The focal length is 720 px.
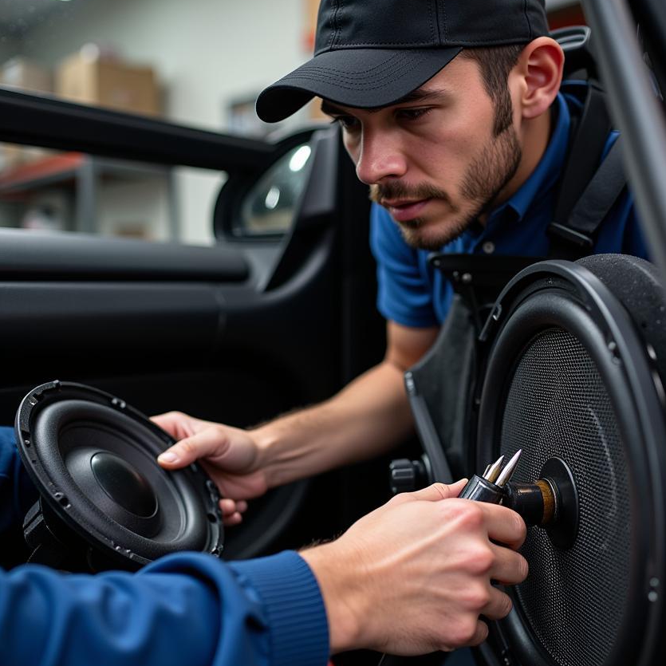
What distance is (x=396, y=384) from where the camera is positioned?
1080mm

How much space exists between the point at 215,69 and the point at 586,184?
137 inches

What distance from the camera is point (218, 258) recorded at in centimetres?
119

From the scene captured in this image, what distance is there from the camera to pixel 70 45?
1576mm

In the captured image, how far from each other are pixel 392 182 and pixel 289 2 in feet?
9.65

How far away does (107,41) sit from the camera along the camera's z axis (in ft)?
12.4

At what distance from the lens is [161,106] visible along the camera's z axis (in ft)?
13.9

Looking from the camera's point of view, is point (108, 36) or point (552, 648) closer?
point (552, 648)

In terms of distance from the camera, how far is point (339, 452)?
40.4 inches

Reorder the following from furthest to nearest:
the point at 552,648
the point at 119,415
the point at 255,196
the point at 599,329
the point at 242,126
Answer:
the point at 242,126, the point at 255,196, the point at 119,415, the point at 552,648, the point at 599,329

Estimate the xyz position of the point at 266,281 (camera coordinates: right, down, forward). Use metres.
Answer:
(-0.11, -0.09, 1.18)

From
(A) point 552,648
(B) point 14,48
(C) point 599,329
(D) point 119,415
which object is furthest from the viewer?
(B) point 14,48

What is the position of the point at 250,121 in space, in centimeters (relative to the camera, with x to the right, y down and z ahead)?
(-41, -107, 364)

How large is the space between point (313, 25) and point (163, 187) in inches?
81.9

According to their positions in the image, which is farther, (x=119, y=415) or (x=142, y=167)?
(x=142, y=167)

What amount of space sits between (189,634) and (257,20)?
363cm

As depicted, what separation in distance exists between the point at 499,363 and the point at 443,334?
0.75 feet

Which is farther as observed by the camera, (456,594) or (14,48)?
(14,48)

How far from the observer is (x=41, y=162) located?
408 centimetres

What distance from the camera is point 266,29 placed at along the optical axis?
11.7 feet

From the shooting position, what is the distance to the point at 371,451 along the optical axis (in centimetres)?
106

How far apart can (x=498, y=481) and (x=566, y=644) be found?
0.13m

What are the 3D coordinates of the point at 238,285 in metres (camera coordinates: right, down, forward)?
(-0.15, -0.08, 1.18)
